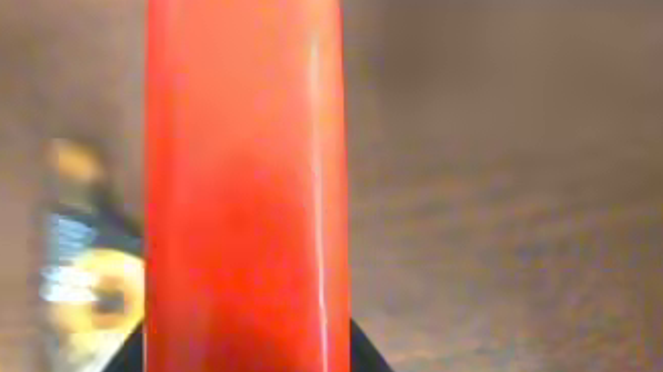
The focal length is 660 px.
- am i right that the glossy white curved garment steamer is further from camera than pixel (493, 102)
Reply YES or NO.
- no glossy white curved garment steamer in this image
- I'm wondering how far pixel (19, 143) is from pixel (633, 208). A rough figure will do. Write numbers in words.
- seven inches
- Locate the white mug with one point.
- no white mug in this image
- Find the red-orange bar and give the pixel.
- (236, 135)
